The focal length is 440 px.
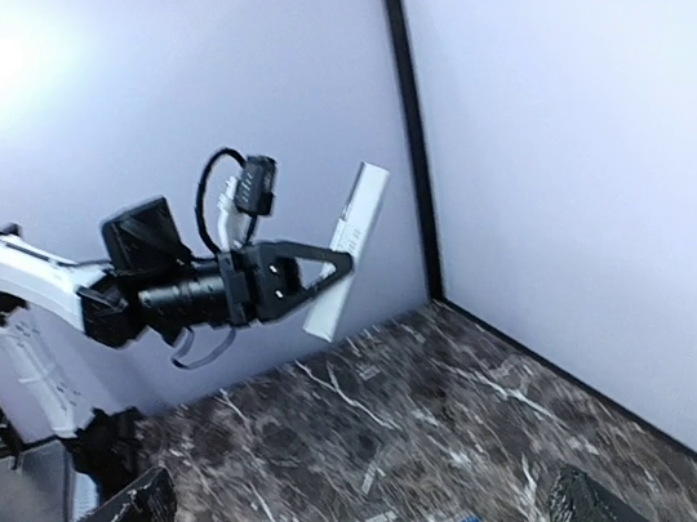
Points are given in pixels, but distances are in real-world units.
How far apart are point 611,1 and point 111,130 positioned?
30.06 inches

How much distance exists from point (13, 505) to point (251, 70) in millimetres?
906

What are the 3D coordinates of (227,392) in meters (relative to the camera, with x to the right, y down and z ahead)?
(-0.234, 0.252, 0.807)

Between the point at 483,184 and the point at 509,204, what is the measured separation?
71mm

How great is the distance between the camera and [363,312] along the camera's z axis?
0.977 meters

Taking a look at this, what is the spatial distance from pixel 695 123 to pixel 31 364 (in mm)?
876

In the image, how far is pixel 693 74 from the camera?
0.351m

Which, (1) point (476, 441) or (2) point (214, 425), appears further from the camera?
(2) point (214, 425)

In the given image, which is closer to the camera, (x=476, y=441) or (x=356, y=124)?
(x=476, y=441)

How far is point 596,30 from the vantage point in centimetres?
44.6

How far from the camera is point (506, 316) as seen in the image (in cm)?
82.2

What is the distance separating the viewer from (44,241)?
0.647m

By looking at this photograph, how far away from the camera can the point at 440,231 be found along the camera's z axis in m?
0.958

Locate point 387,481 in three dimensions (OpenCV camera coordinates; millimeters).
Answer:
(53, 305, 559)

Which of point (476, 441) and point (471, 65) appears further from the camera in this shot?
point (471, 65)

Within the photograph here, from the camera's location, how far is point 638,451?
486mm

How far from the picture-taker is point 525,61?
57.3 centimetres
